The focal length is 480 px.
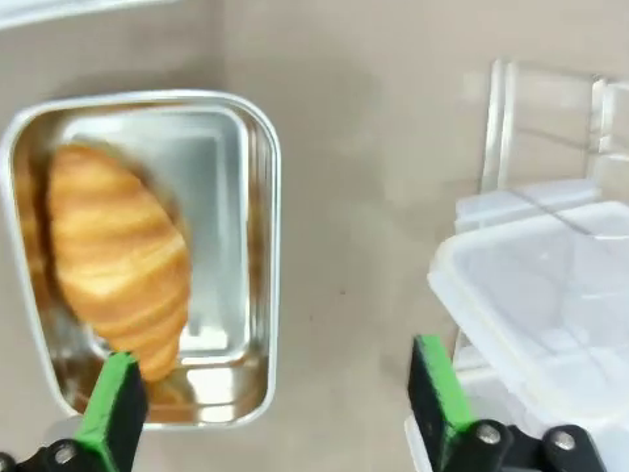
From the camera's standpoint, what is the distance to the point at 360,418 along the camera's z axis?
33.4 centimetres

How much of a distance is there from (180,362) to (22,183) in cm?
14.8

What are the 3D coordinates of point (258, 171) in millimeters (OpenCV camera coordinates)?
(-32, -36, 266)

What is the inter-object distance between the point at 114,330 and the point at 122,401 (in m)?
0.125

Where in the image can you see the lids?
[577,308]

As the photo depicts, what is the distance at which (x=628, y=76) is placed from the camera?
0.969ft

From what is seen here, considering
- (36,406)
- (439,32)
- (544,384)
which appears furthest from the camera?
(36,406)

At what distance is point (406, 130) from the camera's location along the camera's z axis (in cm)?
27.6

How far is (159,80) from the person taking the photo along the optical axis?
9.45 inches

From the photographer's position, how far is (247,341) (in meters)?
0.296

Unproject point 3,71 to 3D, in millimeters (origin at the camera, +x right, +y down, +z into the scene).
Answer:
(-175, -95, 219)

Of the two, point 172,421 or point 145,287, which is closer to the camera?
point 145,287

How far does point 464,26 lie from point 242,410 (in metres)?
0.286

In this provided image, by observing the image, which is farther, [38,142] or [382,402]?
[382,402]

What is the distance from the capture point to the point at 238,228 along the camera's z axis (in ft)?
0.897

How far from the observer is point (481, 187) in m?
0.296

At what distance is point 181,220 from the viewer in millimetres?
265

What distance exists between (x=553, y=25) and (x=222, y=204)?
0.247m
